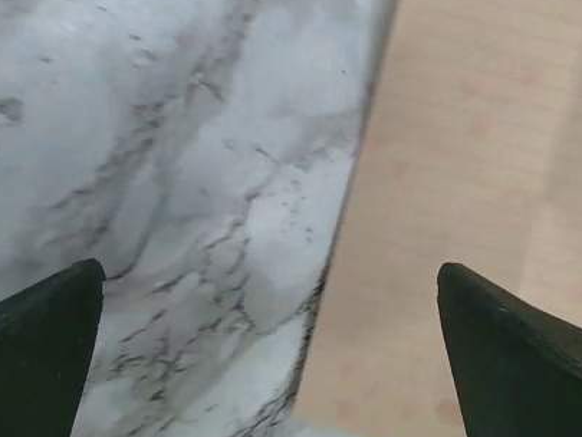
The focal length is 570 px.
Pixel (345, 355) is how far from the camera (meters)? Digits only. 0.227
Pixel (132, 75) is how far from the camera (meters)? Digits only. 0.173
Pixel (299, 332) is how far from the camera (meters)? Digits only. 0.224
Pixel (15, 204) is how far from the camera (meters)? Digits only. 0.164
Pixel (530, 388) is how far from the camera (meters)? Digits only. 0.092
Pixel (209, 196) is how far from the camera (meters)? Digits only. 0.193
